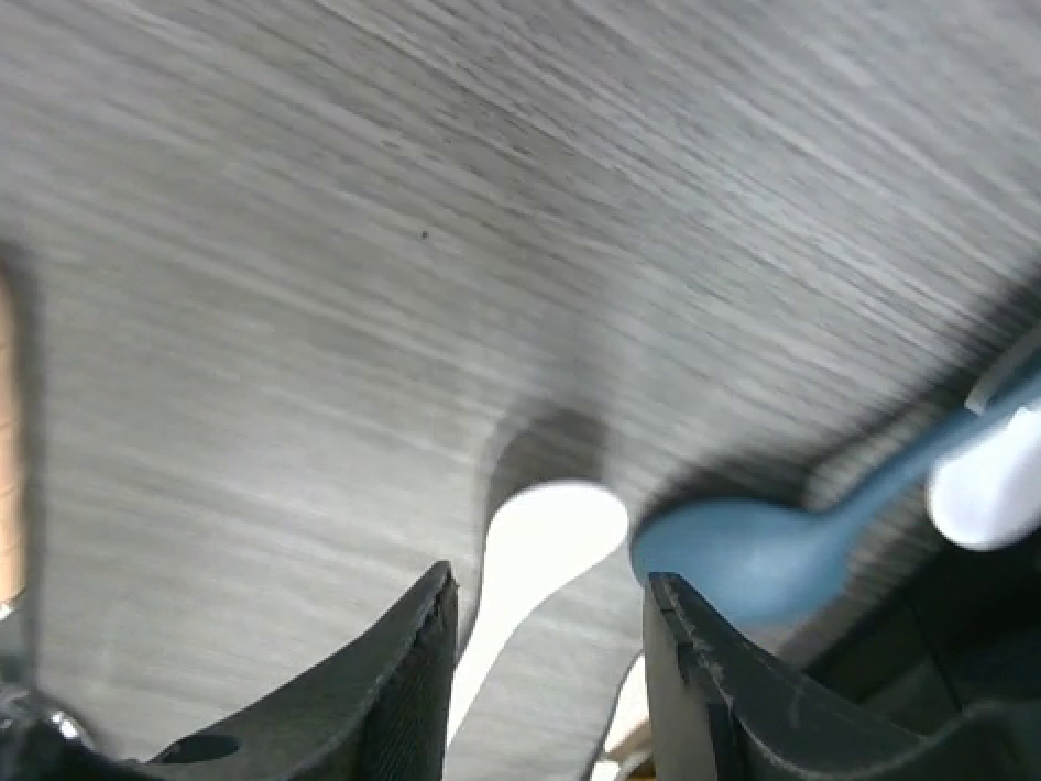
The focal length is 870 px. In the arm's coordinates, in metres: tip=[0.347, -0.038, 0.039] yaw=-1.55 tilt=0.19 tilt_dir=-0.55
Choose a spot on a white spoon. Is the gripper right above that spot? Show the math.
White spoon: at (562, 526)
Going straight down, the gripper lands at: (544, 493)
Error right in the image ≈ 0.003 m
Error up in the image ≈ -0.008 m
Image right, in the arm's axes = (cos(yaw), sin(yaw)) = (cos(-1.55), sin(-1.55)) = (0.021, -1.000)
Image up, in the arm's axes = (-sin(yaw), cos(yaw)) = (1.000, 0.021)
Move = error right × image right + error up × image up = 0.003 × (0.021, -1.000) + (-0.008) × (1.000, 0.021) = (-0.008, -0.003) m
Target = tip + move = (0.347, -0.038) + (-0.008, -0.003) = (0.339, -0.041) m
Length of the move = √((-0.008)² + (-0.003)²) = 0.009 m
Lined up (within 0.02 m)? 0.009 < 0.02, so yes
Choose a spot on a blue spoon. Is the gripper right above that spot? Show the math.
Blue spoon: at (766, 562)
Going straight down, the gripper lands at: (544, 493)
Error right in the image ≈ 0.042 m
Error up in the image ≈ -0.012 m
Image right, in the arm's axes = (cos(yaw), sin(yaw)) = (cos(-1.55), sin(-1.55)) = (0.021, -1.000)
Image up, in the arm's axes = (-sin(yaw), cos(yaw)) = (1.000, 0.021)
Move = error right × image right + error up × image up = 0.042 × (0.021, -1.000) + (-0.012) × (1.000, 0.021) = (-0.011, -0.042) m
Target = tip + move = (0.347, -0.038) + (-0.011, -0.042) = (0.336, -0.080) m
Length of the move = √((-0.011)² + (-0.042)²) = 0.043 m
Lined up (within 0.02 m)? 0.043 ≥ 0.02, so no
